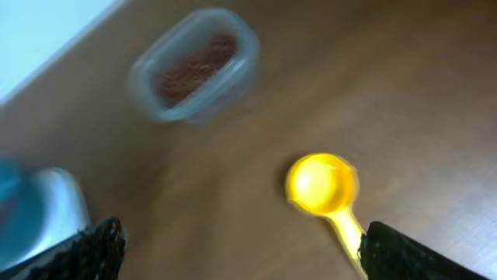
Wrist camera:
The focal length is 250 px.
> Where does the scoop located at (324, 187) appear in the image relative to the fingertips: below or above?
Above
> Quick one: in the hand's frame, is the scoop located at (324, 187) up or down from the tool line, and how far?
Down 10.0 centimetres
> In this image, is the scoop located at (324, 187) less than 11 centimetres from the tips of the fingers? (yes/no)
No
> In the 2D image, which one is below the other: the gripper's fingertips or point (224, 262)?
Point (224, 262)
